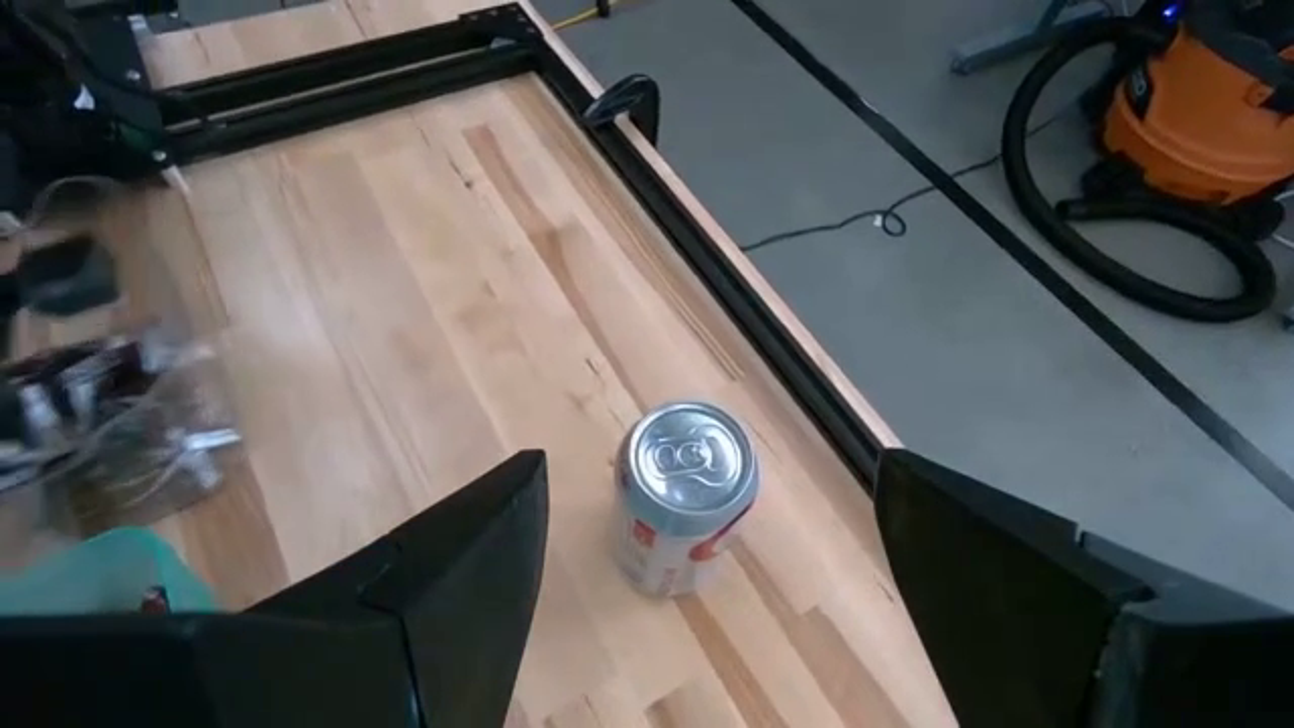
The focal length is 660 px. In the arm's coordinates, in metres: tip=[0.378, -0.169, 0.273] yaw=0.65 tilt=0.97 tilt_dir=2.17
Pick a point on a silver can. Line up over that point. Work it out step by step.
Silver can: at (684, 464)
Spot straight below the gripper: (641, 709)
Error right in the image: about 0.011 m
Error up in the image: about 0.079 m
Image right, in the arm's axes = (cos(yaw), sin(yaw)) = (cos(0.65), sin(0.65)) = (0.796, 0.605)
Image up, in the arm's axes = (-sin(yaw), cos(yaw)) = (-0.605, 0.796)
Move = error right * image right + error up * image up = 0.011 * (0.796, 0.605) + 0.079 * (-0.605, 0.796) = (-0.039, 0.070) m
Goal = tip + move = (0.378, -0.169) + (-0.039, 0.070) = (0.339, -0.099) m
Length of the move = sqrt((-0.039)^2 + 0.070^2) = 0.080 m
Lined up already (within 0.02 m)? 0.080 >= 0.02, so no
